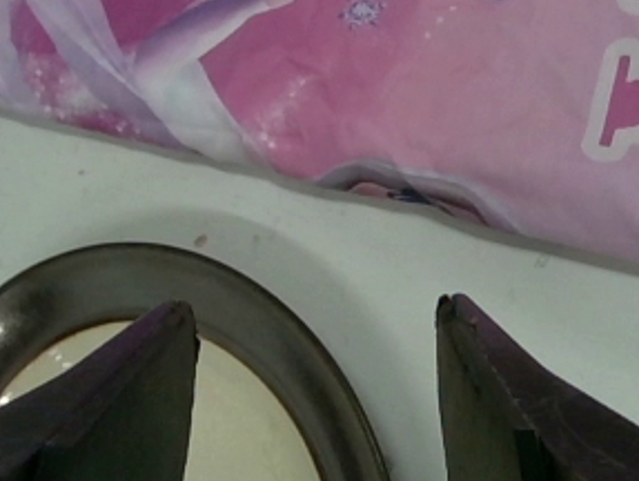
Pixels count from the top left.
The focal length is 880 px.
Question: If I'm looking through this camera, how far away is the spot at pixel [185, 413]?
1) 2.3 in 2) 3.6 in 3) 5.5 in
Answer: 3)

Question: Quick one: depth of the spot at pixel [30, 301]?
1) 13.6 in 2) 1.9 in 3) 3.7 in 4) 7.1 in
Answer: 1)

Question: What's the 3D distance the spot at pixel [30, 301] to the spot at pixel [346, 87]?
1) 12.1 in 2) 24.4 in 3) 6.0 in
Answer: 3)

